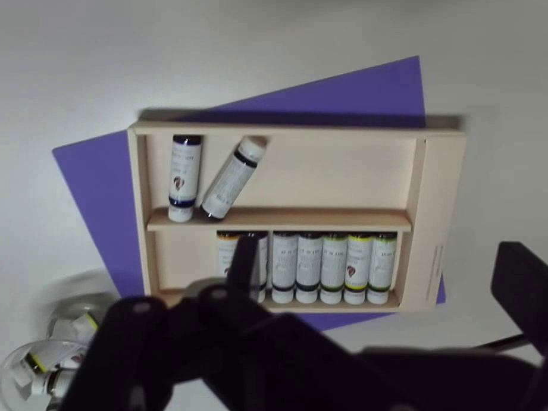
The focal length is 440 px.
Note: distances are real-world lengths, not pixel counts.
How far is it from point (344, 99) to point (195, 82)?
12.8 cm

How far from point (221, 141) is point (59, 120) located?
0.136 meters

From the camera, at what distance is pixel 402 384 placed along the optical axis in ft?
0.268

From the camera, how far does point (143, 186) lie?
1.275 feet

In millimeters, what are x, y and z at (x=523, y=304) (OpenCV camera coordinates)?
(80, 32, 135)

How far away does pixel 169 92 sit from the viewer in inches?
14.71

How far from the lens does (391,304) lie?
438 millimetres

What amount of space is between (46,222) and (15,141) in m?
0.079

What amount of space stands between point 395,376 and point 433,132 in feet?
1.049

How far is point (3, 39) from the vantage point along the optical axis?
35.4 cm

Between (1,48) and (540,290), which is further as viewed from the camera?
(1,48)

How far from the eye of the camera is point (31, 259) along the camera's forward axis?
43.4cm

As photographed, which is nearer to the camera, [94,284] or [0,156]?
[0,156]

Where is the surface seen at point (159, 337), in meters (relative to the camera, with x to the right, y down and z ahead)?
(-0.026, 0.030, 0.102)

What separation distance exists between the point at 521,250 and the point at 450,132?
0.251 meters

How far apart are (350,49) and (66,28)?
227 mm

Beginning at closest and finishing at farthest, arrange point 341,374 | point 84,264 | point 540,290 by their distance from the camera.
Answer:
point 341,374 < point 540,290 < point 84,264

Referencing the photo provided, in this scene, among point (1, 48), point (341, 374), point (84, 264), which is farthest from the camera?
point (84, 264)

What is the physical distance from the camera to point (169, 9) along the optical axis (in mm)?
349

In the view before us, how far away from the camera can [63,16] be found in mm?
349

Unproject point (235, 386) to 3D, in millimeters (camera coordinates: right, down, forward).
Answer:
(-9, 44, 106)

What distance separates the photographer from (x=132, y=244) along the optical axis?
432mm
